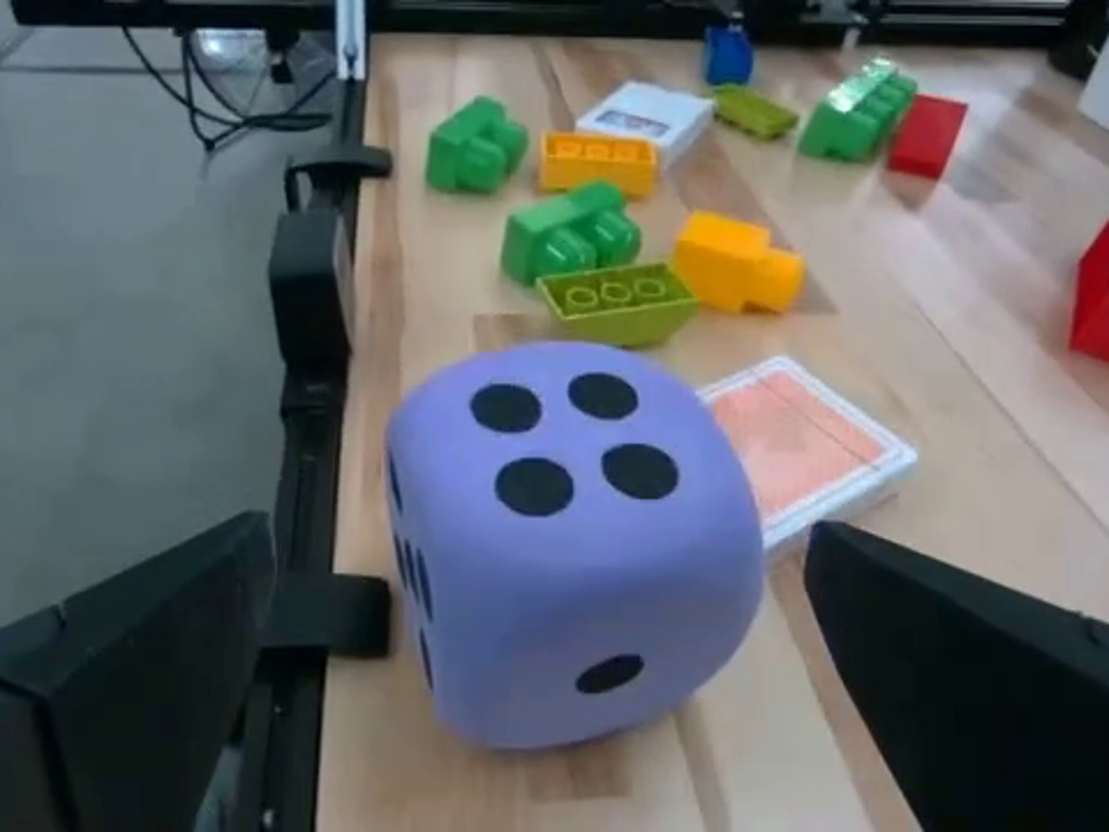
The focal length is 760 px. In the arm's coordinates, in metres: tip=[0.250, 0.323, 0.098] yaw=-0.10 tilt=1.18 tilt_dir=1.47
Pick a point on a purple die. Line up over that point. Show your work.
Purple die: at (571, 537)
Going straight down, the gripper lands: below the image
Offset right in the image ≈ 0.010 m
Offset up in the image ≈ 0.031 m
Image right, in the arm's axes = (cos(yaw), sin(yaw)) = (cos(-0.10), sin(-0.10)) = (0.995, -0.100)
Image up, in the arm's axes = (-sin(yaw), cos(yaw)) = (0.100, 0.995)
Move = offset right × image right + offset up × image up = 0.010 × (0.995, -0.100) + 0.031 × (0.100, 0.995) = (0.013, 0.030) m
Goal = tip + move = (0.250, 0.323) + (0.013, 0.030) = (0.263, 0.353) m
Length of the move = √(0.013² + 0.030²) = 0.033 m
Lined up to begin with (within 0.02 m)? 0.033 ≥ 0.02, so no
